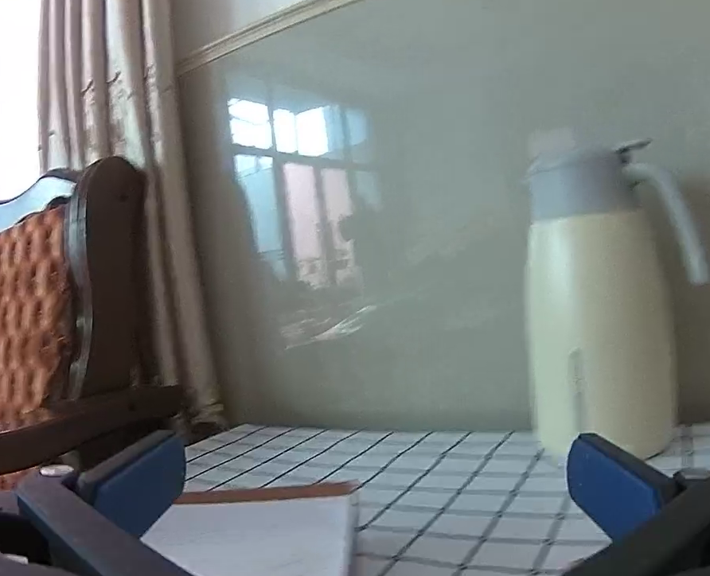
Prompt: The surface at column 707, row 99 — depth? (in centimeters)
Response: 50.7 centimeters

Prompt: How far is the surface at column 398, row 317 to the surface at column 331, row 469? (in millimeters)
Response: 211 millimeters

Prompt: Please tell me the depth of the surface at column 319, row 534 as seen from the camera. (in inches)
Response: 15.6 inches

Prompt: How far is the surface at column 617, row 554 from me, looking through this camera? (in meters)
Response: 0.063 meters

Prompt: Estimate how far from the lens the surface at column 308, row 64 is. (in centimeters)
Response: 74.8 centimeters

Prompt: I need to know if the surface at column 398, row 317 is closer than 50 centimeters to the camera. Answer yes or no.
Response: no

